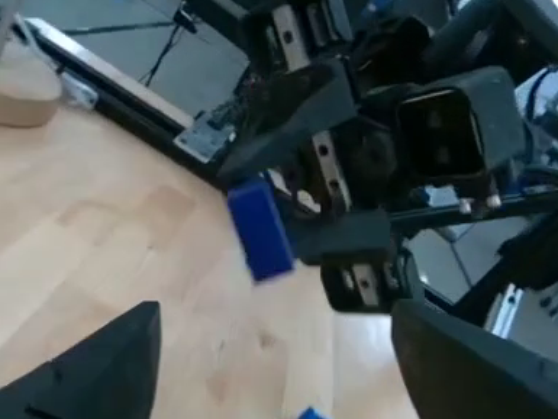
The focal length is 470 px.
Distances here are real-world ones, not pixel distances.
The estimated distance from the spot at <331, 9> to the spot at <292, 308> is 31.2 cm.
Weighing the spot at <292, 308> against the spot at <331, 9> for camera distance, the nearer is the spot at <331, 9>.
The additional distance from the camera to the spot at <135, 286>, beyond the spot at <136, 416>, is 27.8 cm.
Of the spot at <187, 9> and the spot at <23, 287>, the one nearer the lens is the spot at <23, 287>.
